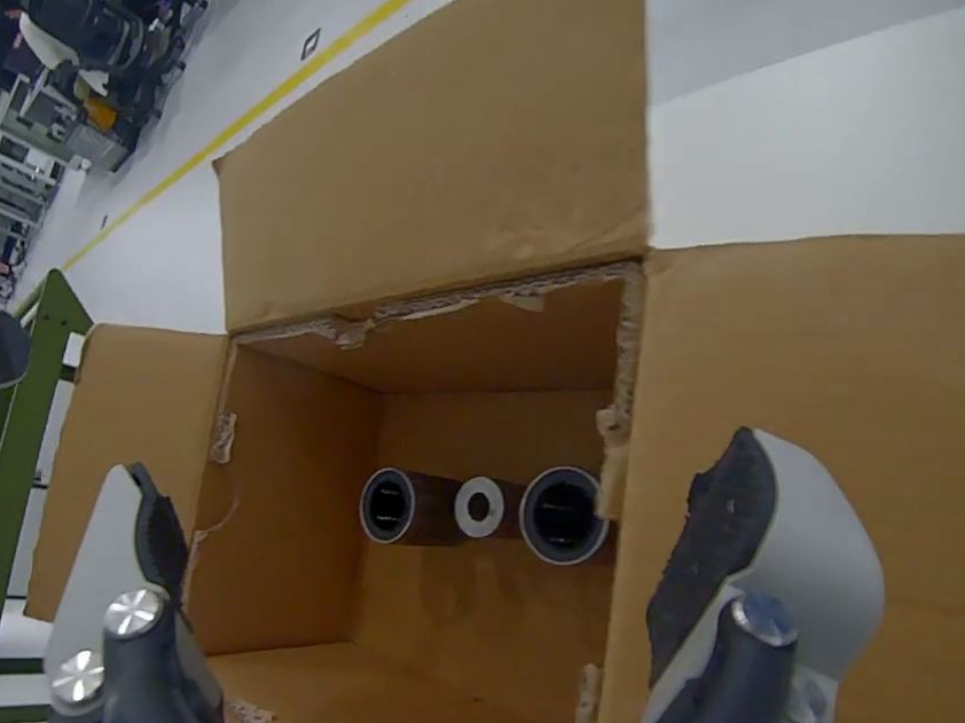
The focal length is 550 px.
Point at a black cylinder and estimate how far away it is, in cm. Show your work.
Position in the image: (562, 526)
Endpoints: (550, 470), (573, 565)
Span in pixels = sqrt((573 - 550)^2 + (565 - 470)^2) = 98 px
True span ≈ 5.0 cm
Distance from the camera = focal length * true span / span in pixels = 550 * 5.0 / 98 = 28.1 cm
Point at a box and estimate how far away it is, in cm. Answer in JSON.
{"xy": [486, 312], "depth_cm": 25.0}
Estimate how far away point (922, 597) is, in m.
0.12
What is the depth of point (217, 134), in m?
2.76
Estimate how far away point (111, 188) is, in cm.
376.1
